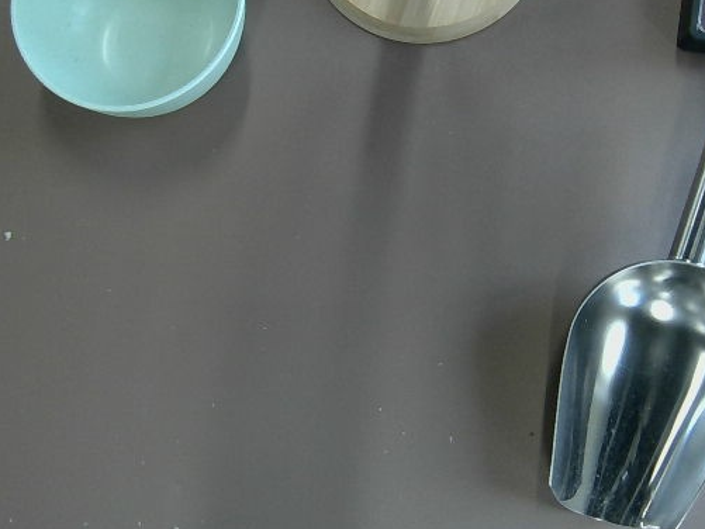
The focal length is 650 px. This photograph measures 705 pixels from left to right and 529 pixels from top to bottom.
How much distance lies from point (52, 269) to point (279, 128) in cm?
16.6

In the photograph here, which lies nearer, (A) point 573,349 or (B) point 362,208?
(A) point 573,349

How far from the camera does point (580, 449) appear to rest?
1.160 ft

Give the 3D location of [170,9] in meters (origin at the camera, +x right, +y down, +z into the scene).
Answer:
(-0.114, -0.160, 0.405)

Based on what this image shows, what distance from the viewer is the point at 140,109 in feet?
1.149

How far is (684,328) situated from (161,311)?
0.970ft

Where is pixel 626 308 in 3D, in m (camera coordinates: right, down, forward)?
(0.146, 0.024, 0.349)

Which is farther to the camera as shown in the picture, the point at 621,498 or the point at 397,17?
the point at 397,17

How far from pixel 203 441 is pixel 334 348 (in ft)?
0.311

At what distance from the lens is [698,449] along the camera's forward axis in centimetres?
34.3

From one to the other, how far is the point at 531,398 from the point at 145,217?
255mm

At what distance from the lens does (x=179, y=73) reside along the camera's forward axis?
1.314ft

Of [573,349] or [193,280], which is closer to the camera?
[573,349]

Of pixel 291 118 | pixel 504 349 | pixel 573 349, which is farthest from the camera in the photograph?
pixel 291 118

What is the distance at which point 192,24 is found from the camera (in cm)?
40.4

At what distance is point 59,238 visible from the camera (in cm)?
40.3

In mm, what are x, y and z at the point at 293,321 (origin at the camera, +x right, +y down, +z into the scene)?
(-35, 34, 388)

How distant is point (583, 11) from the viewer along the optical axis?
15.78 inches

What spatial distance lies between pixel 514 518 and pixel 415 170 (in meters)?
0.208

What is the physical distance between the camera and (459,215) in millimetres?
390

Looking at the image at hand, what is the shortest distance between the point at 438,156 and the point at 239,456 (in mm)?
214

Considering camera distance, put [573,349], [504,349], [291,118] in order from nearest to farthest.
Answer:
[573,349] < [504,349] < [291,118]

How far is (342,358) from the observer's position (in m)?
0.384
